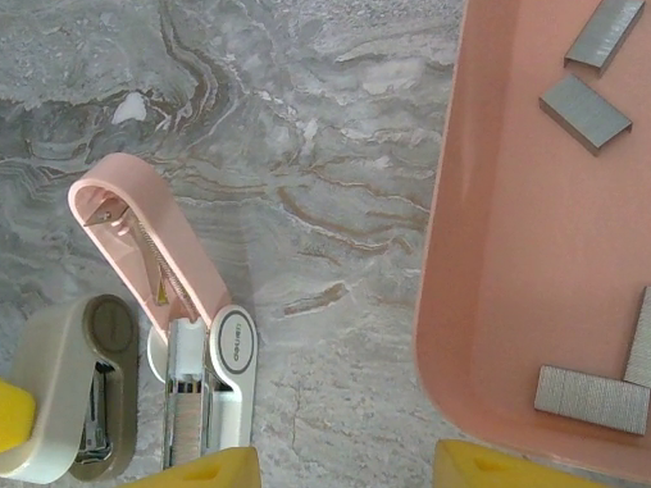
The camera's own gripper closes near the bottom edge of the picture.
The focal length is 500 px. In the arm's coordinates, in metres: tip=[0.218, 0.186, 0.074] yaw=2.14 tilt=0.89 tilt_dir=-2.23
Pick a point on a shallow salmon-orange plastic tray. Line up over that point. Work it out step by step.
Shallow salmon-orange plastic tray: at (551, 233)
Where the gripper would land: (425, 469)
Gap right in the picture ≈ 0.044 m
Gap up in the picture ≈ 0.065 m
Picture right, in the arm's axes = (cos(yaw), sin(yaw)) = (cos(2.14), sin(2.14)) = (-0.539, 0.842)
Picture up, in the arm's axes = (-sin(yaw), cos(yaw)) = (-0.842, -0.539)
Move = gap right × picture right + gap up × picture up = 0.044 × (-0.539, 0.842) + 0.065 × (-0.842, -0.539) = (-0.078, 0.002) m
Target = tip + move = (0.218, 0.186) + (-0.078, 0.002) = (0.140, 0.188) m
Length of the move = √((-0.078)² + 0.002²) = 0.078 m
Lined up to begin with (within 0.02 m)? 0.078 ≥ 0.02, so no
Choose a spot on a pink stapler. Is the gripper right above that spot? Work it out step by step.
Pink stapler: at (204, 345)
Where the gripper would land: (425, 469)
Gap right in the picture ≈ -0.063 m
Gap up in the picture ≈ 0.039 m
Picture right, in the arm's axes = (cos(yaw), sin(yaw)) = (cos(2.14), sin(2.14)) = (-0.539, 0.842)
Picture up, in the arm's axes = (-sin(yaw), cos(yaw)) = (-0.842, -0.539)
Move = gap right × picture right + gap up × picture up = -0.063 × (-0.539, 0.842) + 0.039 × (-0.842, -0.539) = (0.001, -0.074) m
Target = tip + move = (0.218, 0.186) + (0.001, -0.074) = (0.219, 0.112) m
Length of the move = √(0.001² + (-0.074)²) = 0.074 m
Lined up (within 0.02 m)? 0.074 ≥ 0.02, so no
